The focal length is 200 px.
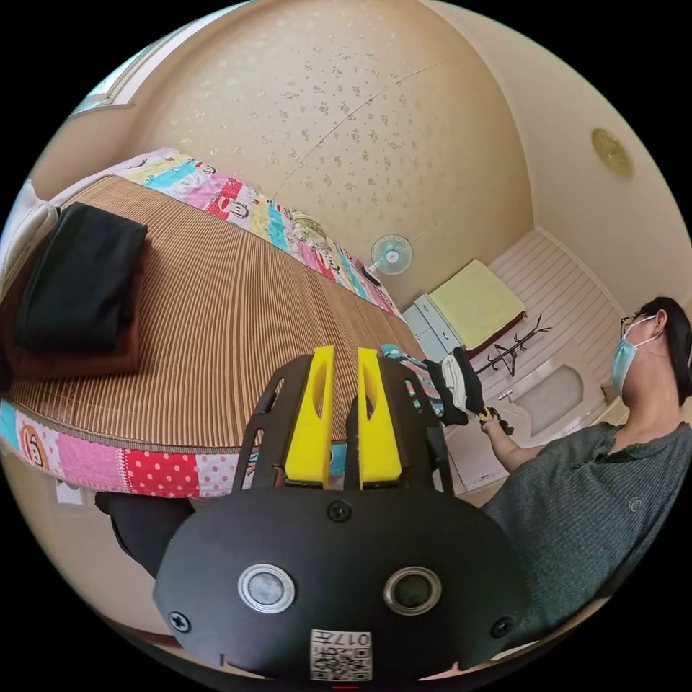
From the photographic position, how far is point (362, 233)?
1648mm

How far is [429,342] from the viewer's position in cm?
238.1

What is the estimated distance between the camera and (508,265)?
7.366ft

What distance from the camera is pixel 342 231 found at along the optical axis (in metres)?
1.569

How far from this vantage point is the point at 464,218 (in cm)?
173.8

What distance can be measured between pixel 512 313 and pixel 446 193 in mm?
1537

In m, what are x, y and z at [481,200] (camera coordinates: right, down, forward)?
(1.439, -1.682, 1.567)

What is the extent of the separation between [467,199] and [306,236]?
1789 millimetres

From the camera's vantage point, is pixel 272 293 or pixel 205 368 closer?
pixel 205 368

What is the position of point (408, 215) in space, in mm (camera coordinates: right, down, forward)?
(539, -1286, 1597)

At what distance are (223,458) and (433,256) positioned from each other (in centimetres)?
252.4

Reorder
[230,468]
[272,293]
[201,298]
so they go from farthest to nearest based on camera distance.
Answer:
[272,293]
[201,298]
[230,468]

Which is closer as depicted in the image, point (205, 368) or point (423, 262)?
point (205, 368)

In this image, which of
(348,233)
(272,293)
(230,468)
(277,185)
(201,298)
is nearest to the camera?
(230,468)

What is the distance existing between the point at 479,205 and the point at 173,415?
280.8cm

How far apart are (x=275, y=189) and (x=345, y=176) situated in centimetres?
53.0

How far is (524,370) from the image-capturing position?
1.960 meters

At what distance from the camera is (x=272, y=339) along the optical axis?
0.477 meters

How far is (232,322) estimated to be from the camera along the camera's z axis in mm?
407

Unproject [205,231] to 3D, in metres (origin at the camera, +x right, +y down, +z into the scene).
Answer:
(-0.482, -0.401, 0.492)

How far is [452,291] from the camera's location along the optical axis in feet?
7.932

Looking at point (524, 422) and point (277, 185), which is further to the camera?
point (524, 422)

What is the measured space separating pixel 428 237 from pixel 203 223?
2060 millimetres
